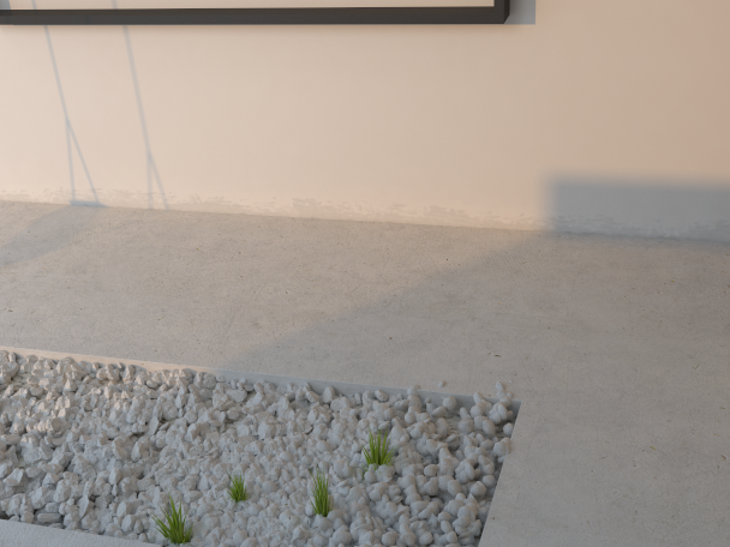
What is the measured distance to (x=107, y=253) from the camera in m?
3.97

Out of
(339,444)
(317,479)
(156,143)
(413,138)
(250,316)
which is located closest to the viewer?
(317,479)

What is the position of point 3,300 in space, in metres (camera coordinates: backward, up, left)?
(-3.69, -0.09, 1.27)

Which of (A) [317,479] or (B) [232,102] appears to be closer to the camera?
(A) [317,479]

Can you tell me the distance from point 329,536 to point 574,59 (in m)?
1.86

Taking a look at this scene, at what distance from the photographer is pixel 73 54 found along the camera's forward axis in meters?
4.09

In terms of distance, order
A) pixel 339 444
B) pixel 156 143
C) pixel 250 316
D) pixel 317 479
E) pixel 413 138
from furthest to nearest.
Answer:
pixel 156 143
pixel 413 138
pixel 250 316
pixel 339 444
pixel 317 479

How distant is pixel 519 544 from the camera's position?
242 centimetres

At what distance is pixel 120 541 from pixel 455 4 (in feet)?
6.82

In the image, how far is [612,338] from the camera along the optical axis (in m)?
3.20

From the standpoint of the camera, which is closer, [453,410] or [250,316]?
[453,410]

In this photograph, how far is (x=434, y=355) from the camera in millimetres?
3179

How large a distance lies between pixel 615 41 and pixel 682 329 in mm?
959

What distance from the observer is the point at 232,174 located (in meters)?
4.14

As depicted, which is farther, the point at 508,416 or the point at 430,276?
the point at 430,276

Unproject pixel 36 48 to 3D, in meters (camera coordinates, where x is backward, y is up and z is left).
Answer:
(-4.12, 0.85, 1.25)

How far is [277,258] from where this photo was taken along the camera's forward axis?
3.83 metres

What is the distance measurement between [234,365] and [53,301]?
0.84 metres

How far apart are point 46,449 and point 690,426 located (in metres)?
1.75

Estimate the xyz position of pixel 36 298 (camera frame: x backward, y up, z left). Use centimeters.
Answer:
(-369, -9, 115)

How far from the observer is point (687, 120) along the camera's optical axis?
3.56 metres

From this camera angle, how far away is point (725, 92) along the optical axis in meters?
3.49

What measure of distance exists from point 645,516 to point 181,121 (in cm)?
240
